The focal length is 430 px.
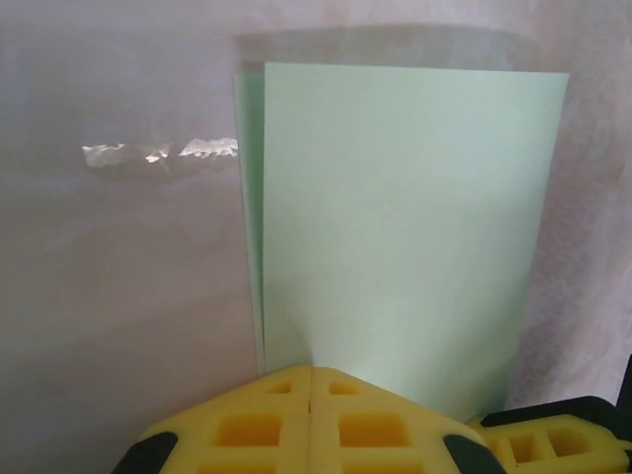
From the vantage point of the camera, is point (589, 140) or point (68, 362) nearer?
point (68, 362)

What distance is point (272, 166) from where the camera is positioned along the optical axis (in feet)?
0.244

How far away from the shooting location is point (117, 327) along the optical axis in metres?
0.065

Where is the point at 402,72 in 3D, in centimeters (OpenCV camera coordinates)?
(1.8, -3.4, 8.8)

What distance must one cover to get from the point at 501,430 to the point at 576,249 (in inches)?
3.12

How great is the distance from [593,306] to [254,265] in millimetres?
179

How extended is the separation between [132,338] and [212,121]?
36mm

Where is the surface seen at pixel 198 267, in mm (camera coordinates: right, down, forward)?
(-20, 5, 71)

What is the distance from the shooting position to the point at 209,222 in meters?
0.070

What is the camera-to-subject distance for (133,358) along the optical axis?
0.222 ft

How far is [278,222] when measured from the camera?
0.078 m

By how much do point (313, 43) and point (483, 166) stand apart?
0.202ft

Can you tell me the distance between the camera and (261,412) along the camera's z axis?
0.234 ft

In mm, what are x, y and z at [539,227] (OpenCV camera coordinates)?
(73, -3, 142)

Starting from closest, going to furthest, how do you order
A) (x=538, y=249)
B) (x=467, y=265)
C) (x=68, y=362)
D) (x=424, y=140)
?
1. (x=68, y=362)
2. (x=424, y=140)
3. (x=467, y=265)
4. (x=538, y=249)

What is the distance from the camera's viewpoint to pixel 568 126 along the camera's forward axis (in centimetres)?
13.8

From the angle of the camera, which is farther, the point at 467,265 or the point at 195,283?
the point at 467,265

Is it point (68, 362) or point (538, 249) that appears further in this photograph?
point (538, 249)

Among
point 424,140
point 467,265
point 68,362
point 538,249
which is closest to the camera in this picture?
point 68,362

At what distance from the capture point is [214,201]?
0.070 metres

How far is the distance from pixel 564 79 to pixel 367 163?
0.083 m

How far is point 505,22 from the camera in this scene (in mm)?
105

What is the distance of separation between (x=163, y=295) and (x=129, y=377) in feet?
0.047
